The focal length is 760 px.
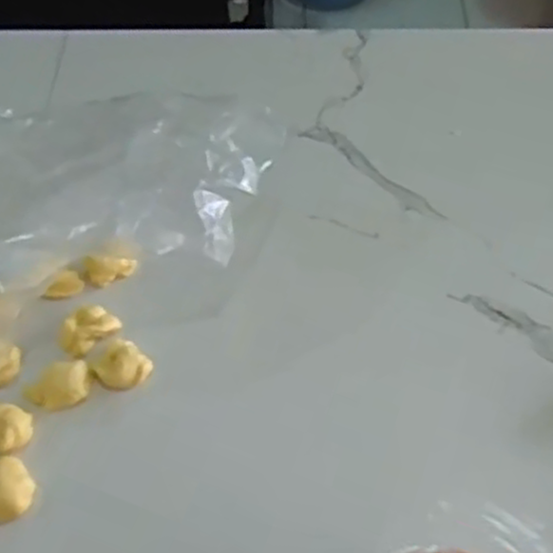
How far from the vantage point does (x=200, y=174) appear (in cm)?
45.2

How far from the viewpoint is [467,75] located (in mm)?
583

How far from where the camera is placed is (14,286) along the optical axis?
0.44 meters

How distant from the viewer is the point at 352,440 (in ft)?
1.62

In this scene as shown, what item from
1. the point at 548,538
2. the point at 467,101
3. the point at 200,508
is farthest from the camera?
the point at 467,101

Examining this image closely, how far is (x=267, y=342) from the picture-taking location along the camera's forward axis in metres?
0.51

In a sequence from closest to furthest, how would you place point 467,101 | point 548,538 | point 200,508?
point 548,538 < point 200,508 < point 467,101

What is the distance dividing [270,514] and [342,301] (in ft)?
0.46

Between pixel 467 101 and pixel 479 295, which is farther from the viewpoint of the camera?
pixel 467 101

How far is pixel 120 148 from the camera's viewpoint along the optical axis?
465 mm

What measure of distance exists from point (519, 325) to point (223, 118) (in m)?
0.23

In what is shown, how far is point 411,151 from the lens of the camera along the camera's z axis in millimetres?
562

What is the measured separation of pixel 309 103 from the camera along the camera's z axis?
0.60 meters

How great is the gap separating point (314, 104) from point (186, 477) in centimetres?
29.9

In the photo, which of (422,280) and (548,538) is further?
(422,280)

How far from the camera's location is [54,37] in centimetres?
62.9

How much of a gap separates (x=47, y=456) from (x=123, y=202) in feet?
0.51

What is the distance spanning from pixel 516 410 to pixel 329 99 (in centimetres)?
28.4

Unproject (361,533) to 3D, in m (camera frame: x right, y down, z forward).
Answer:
(0.052, 0.154, 0.465)

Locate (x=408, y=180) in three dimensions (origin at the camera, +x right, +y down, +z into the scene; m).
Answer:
(0.096, -0.071, 0.549)

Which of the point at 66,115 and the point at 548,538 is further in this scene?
the point at 66,115

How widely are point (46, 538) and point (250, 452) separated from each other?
0.410 feet

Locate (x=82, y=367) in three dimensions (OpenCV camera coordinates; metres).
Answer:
(-0.117, 0.055, 0.480)
